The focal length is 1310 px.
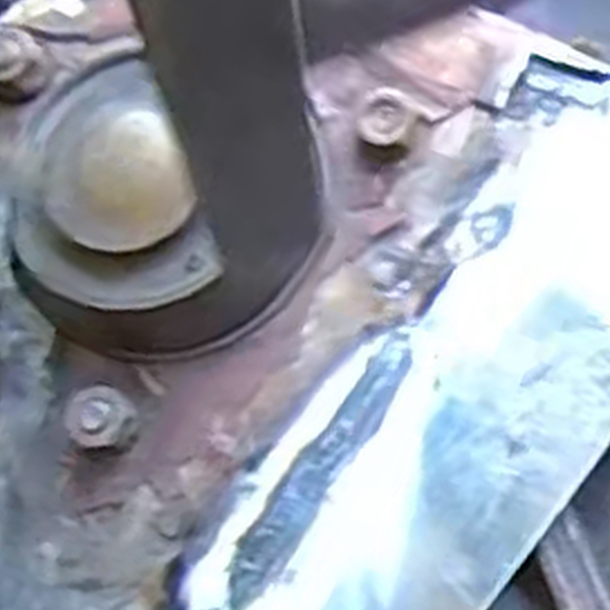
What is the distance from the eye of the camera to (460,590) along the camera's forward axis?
0.29 m

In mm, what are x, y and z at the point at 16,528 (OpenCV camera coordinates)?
(-70, 55, 328)

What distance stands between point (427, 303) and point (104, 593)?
104mm

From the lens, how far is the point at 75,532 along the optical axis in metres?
0.32

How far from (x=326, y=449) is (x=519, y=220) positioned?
0.07 metres

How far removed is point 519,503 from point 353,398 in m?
0.05

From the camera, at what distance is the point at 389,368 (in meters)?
0.31

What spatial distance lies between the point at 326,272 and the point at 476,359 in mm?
43

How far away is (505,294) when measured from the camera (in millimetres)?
305

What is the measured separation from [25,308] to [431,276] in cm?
10.2

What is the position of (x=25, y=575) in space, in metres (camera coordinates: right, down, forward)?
(-0.068, 0.066, 0.326)

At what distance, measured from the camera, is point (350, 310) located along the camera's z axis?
0.31 m

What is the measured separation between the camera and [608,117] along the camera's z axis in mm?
317

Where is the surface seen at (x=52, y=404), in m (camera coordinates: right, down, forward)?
(-0.061, 0.025, 0.328)

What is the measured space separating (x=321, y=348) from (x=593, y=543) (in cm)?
7.8

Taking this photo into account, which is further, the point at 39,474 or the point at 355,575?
the point at 39,474

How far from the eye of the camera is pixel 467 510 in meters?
0.29

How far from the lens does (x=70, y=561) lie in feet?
1.05

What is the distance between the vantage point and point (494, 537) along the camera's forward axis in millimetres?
288
